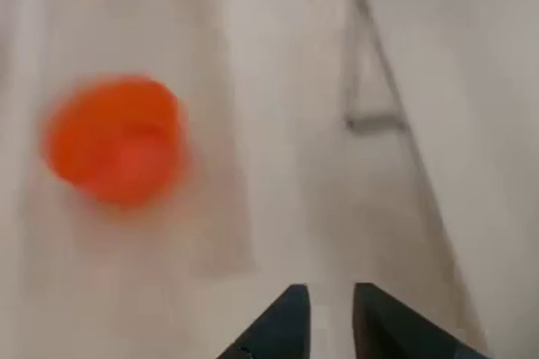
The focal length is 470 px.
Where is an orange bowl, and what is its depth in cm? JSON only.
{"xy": [116, 127], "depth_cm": 44.2}
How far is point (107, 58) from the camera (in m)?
0.490
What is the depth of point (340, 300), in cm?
36.1
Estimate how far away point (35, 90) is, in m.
0.475
